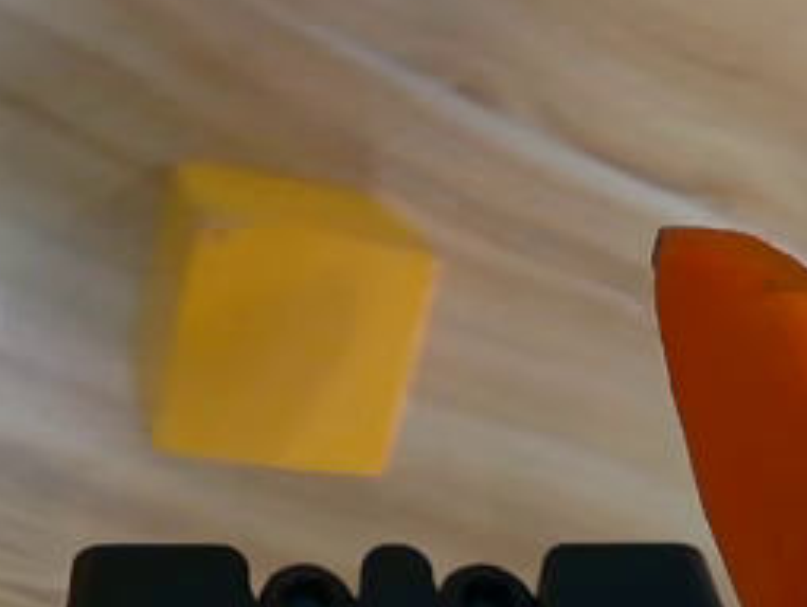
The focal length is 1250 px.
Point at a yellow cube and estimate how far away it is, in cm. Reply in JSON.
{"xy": [287, 306], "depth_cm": 19.3}
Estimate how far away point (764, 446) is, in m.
0.12
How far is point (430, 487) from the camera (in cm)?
24.8
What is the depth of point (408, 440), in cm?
24.5
